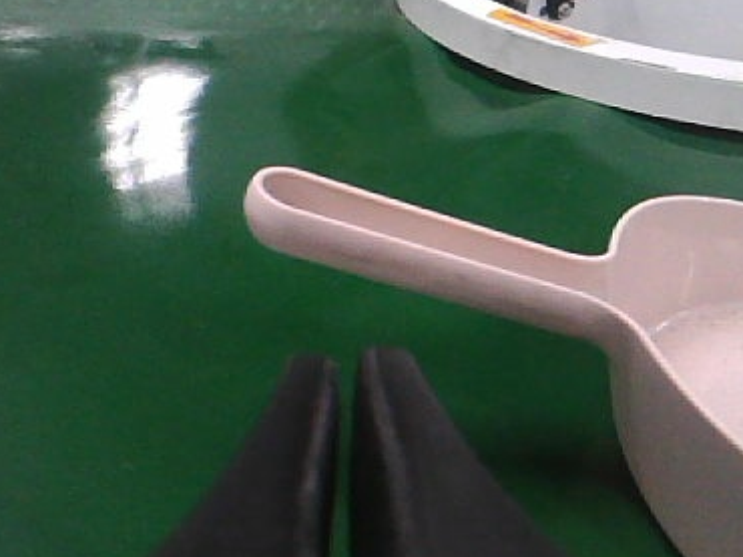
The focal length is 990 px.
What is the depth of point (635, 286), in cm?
37.9
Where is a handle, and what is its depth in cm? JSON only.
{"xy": [314, 218], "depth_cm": 30.0}
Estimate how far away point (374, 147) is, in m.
0.575
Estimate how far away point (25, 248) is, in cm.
45.4
